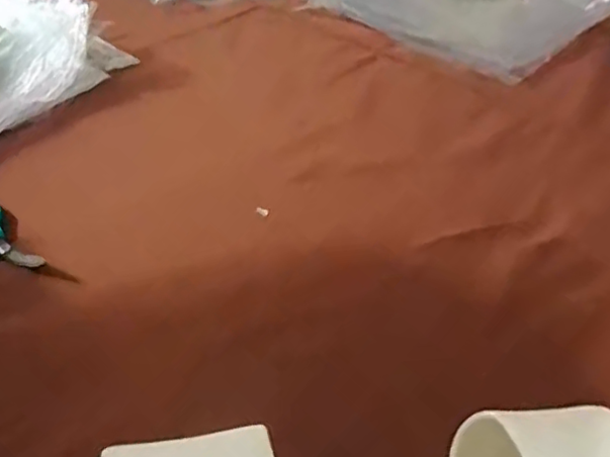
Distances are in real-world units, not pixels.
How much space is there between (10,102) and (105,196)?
15.9 centimetres

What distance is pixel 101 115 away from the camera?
620 mm

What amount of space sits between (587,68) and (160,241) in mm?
467

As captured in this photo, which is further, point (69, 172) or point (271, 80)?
point (271, 80)

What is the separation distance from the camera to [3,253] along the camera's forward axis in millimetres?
438

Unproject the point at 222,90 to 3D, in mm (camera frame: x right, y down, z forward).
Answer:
(-90, -144, 663)

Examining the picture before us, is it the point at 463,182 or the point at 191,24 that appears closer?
the point at 463,182

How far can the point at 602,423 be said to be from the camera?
32.5cm

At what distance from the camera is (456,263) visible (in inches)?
18.37

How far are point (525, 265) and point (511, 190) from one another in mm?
95

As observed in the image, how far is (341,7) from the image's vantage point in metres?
0.789

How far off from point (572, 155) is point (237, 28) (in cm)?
40.4

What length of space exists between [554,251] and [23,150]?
46.0 cm

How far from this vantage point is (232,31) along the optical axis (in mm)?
768

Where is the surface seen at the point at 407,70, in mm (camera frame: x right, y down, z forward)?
(100, -162, 687)

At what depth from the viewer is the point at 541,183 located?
554 millimetres

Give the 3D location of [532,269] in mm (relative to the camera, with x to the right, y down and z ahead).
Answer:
(155, 30, 469)

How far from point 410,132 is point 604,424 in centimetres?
34.2

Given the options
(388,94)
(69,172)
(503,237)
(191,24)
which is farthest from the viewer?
(191,24)

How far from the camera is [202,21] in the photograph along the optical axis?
2.631 ft

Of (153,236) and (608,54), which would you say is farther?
(608,54)

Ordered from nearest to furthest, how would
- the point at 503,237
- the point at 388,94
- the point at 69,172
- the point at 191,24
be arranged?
the point at 503,237, the point at 69,172, the point at 388,94, the point at 191,24

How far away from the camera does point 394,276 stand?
46.2 centimetres
